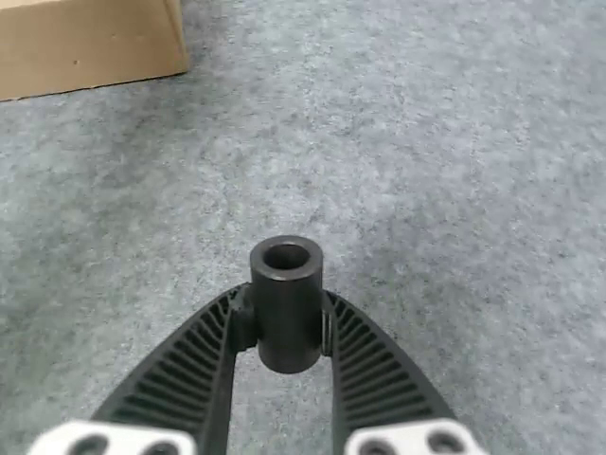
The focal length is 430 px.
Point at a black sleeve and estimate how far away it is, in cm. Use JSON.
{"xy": [286, 293], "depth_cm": 11.1}
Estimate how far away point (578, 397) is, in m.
0.22
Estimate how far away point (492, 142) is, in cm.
28.5
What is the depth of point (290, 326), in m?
0.12
